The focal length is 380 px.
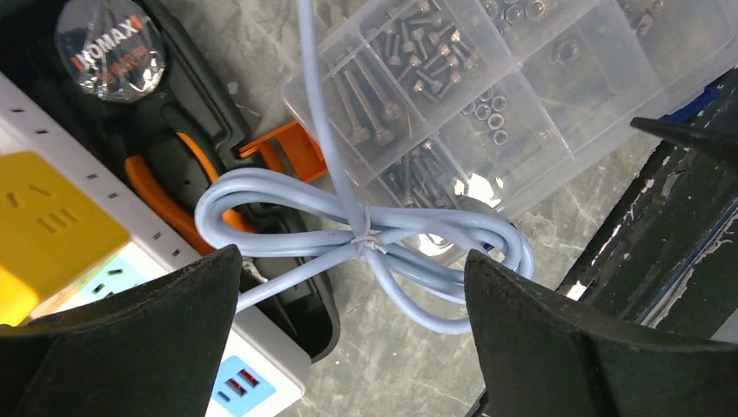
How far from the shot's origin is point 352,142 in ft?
0.766

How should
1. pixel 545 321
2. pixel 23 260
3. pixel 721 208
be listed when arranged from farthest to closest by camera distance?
pixel 721 208 > pixel 23 260 > pixel 545 321

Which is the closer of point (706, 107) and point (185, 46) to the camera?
point (185, 46)

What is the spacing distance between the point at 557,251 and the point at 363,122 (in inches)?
6.32

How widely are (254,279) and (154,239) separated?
2.43 inches

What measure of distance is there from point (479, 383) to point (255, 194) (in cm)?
23.0

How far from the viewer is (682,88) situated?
0.225 metres

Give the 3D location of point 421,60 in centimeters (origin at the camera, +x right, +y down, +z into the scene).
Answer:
(3.1, -8.8, 21.9)

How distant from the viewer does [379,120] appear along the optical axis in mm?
230

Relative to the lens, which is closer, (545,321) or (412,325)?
(545,321)

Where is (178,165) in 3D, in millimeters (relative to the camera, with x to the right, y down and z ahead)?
(-109, -26, 216)

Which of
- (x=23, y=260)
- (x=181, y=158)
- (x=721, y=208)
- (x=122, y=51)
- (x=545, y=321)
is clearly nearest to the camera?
(x=545, y=321)

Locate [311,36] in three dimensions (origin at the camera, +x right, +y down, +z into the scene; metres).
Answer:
(-0.029, -0.090, 0.194)

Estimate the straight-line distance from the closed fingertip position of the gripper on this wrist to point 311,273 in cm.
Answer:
4.5

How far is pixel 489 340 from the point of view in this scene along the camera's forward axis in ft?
0.385

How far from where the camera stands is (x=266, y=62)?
218 mm

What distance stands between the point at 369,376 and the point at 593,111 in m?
0.244

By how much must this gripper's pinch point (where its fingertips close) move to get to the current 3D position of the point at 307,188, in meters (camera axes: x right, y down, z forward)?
(-0.025, -0.029, 0.041)

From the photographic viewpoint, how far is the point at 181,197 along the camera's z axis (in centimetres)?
22.3

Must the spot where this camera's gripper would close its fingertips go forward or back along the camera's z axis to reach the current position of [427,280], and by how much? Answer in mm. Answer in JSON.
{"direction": "forward", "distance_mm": 49}

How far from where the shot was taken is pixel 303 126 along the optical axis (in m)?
0.227

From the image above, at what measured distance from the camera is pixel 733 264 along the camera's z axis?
0.258 meters

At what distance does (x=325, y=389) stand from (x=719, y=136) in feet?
0.931

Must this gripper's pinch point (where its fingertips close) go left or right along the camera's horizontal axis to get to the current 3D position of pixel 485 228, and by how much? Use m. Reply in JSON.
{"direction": "right", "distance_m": 0.066}

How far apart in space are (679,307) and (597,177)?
12.2 cm

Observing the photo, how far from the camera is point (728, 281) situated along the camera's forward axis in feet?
0.861
